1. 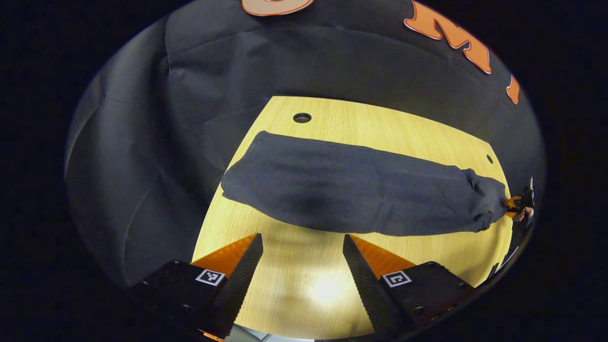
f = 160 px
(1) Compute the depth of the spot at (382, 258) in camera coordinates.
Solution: ~86 millimetres.
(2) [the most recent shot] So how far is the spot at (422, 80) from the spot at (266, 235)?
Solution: ~552 millimetres.
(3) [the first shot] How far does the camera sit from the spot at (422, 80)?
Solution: ~290 millimetres.
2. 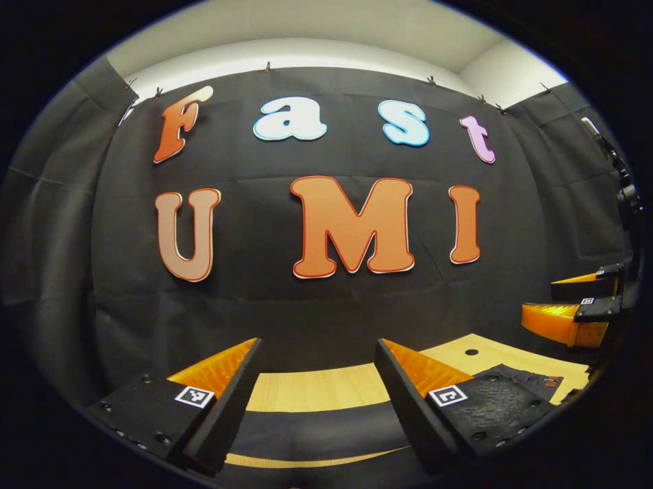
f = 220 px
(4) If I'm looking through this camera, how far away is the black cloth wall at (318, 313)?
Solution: ~675 millimetres.
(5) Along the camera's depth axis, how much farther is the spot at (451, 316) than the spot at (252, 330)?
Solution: ~144 millimetres.
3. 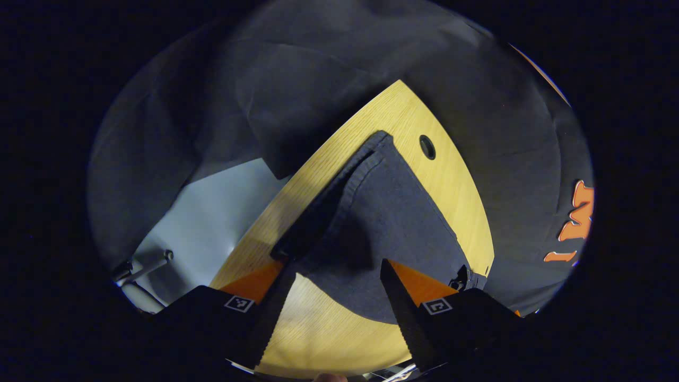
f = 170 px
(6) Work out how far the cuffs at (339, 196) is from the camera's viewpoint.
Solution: ~166 millimetres.
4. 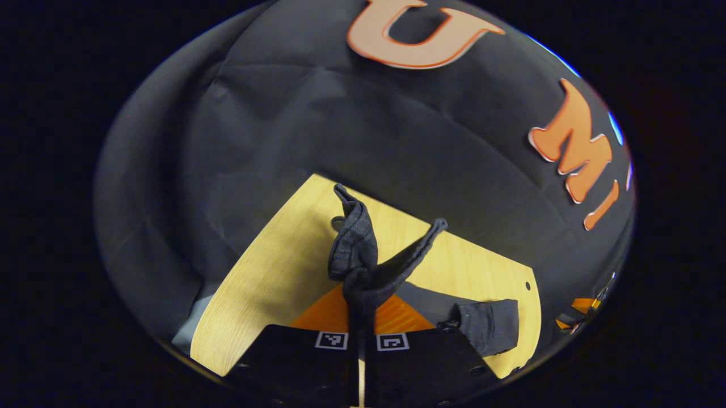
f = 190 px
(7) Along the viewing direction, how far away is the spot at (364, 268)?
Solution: ~130 millimetres.
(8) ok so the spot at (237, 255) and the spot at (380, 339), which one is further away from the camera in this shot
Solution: The spot at (237, 255).
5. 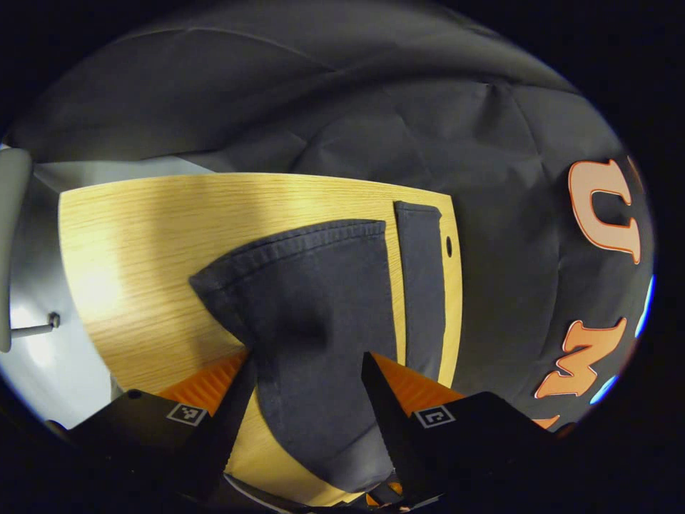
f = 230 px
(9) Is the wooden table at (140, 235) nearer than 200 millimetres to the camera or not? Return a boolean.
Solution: True
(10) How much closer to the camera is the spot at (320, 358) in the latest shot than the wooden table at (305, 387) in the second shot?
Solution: 378 millimetres.
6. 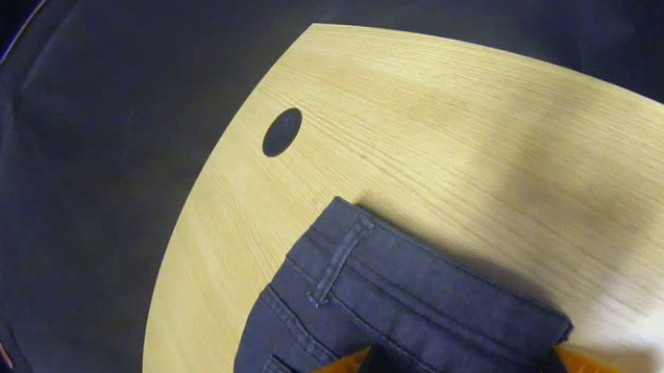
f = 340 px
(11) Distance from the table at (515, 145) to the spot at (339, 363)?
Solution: ~148 millimetres.
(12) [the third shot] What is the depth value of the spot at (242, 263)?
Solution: ~121 millimetres.
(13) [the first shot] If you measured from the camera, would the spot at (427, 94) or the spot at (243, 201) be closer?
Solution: The spot at (243, 201).
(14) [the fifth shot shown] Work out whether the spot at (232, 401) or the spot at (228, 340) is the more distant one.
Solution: The spot at (228, 340).
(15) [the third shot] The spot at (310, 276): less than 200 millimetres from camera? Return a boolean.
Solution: True
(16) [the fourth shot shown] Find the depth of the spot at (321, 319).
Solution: ~82 millimetres.
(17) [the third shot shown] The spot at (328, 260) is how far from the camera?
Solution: ~152 millimetres.
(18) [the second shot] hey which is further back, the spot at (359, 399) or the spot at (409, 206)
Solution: The spot at (409, 206).
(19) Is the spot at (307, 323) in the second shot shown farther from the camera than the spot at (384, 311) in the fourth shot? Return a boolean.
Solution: True
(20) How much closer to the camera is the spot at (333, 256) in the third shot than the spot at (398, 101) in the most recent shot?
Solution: 69 millimetres.
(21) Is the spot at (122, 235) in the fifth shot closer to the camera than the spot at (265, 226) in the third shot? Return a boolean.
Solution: True
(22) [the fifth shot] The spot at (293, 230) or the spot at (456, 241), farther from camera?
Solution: The spot at (456, 241).
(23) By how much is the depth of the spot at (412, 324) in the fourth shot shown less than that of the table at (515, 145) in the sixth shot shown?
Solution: 75 millimetres.
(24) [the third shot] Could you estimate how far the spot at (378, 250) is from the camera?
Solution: ~177 millimetres.
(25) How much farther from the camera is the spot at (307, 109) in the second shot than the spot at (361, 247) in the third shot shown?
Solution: 503 millimetres.
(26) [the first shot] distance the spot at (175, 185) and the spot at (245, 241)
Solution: ~618 millimetres.
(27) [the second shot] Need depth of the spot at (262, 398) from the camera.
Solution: ~487 millimetres.
